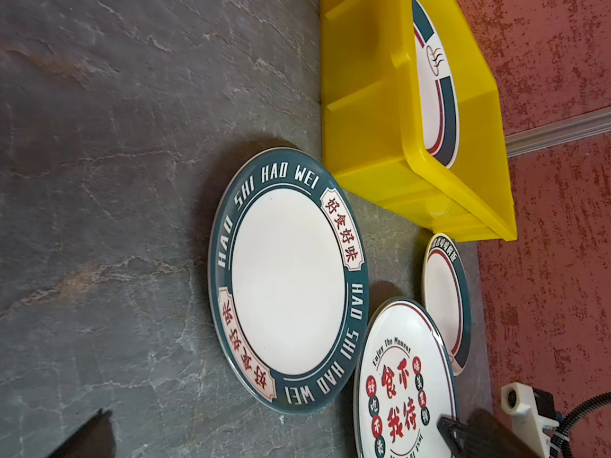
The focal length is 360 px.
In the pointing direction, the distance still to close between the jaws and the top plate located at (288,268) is 173 millimetres.
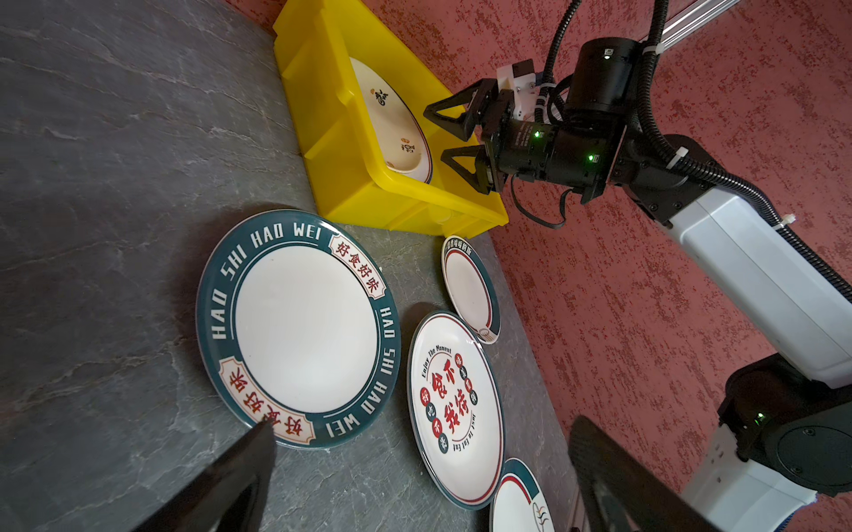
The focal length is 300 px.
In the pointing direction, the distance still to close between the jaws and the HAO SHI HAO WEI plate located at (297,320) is 136 millimetres.
